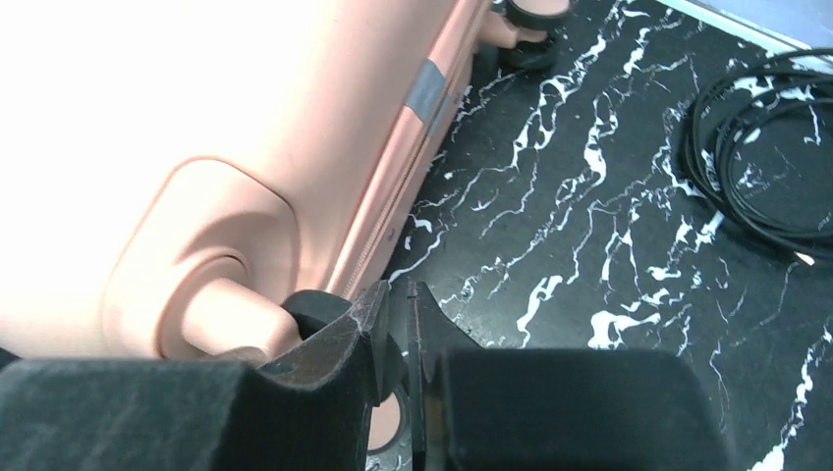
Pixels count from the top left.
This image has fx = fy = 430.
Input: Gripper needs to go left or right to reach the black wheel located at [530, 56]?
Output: In this image, the black wheel located at [530, 56] sits on the gripper's right.
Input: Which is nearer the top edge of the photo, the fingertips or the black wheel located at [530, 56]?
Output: The black wheel located at [530, 56] is closer to the top edge than the fingertips.
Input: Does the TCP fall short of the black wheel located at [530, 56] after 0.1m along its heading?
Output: Yes
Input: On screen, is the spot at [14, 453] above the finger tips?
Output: No.
